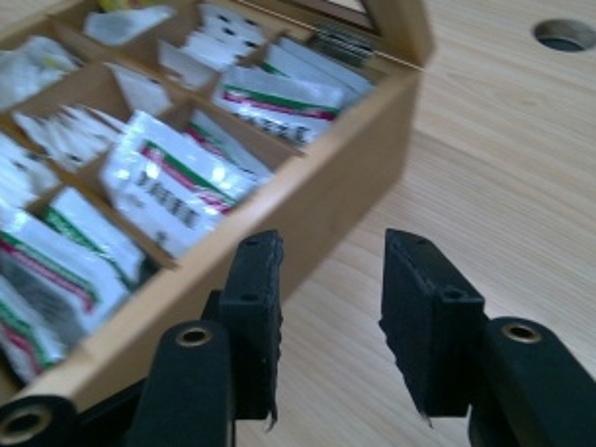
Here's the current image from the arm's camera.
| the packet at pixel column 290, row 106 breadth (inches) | 1 |
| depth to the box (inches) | 7 |
